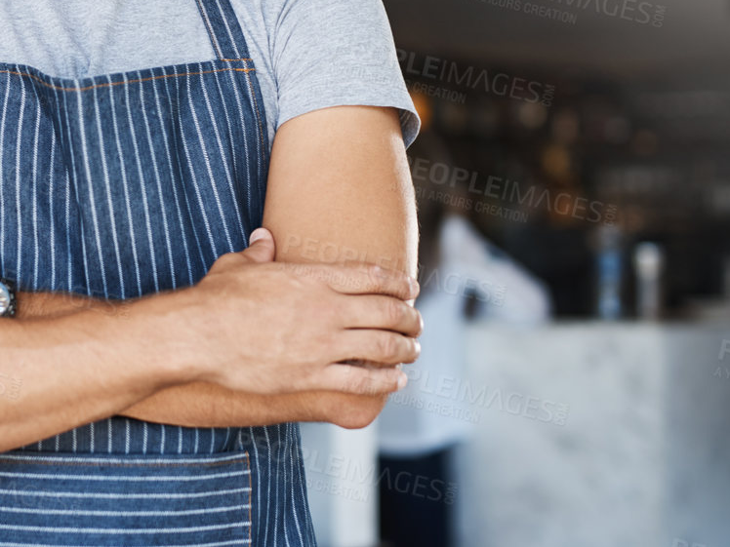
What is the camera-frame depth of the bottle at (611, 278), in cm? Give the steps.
Edges: (609, 223), (609, 321)
True span across the view ≈ 28.3 cm
Apparent span = 321 − 223 = 98 px
Focal length ≈ 1560 px
Depth = focal length × true span / apparent span = 1560 × 28.3 / 98 = 450.5 cm
